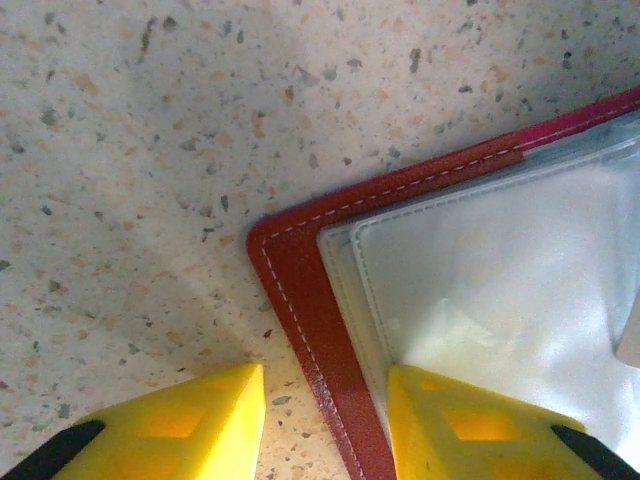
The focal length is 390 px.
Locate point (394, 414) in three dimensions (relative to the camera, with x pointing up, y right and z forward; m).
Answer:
(-0.038, 0.016, 0.084)

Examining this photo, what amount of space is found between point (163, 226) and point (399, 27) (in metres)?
0.059

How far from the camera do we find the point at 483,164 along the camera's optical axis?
0.083m

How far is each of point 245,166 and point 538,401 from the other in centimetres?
9.7

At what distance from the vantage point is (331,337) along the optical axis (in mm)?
90

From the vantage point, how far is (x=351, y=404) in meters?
0.099

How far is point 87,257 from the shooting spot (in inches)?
2.90

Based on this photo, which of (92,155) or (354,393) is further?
(354,393)

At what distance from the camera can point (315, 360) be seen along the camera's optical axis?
0.092m

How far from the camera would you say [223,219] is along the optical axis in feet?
0.253

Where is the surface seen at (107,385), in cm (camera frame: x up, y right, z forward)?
(-3.2, -4.6, 8.4)

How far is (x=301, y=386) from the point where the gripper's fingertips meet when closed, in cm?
0.7

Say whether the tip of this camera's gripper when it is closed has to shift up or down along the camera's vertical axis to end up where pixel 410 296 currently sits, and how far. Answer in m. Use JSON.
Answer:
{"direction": "up", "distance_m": 0.022}

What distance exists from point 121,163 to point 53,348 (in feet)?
0.136

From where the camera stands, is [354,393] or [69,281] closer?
[69,281]

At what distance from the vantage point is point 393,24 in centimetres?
7.2

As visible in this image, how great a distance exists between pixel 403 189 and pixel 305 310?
34 millimetres

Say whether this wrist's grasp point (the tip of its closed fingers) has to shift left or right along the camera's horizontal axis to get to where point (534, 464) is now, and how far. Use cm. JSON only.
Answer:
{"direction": "right", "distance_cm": 3.0}

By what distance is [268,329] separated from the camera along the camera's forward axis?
0.088 m

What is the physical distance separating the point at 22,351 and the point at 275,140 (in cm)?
6.6

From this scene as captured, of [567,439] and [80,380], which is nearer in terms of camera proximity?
[567,439]

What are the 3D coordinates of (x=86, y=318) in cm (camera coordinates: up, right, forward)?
(-1.6, -4.7, 7.8)

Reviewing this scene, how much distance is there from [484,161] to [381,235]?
0.091 feet

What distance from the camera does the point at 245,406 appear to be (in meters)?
0.075

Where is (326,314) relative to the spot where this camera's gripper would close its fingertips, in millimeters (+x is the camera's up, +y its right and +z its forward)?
(17, 0, -6)
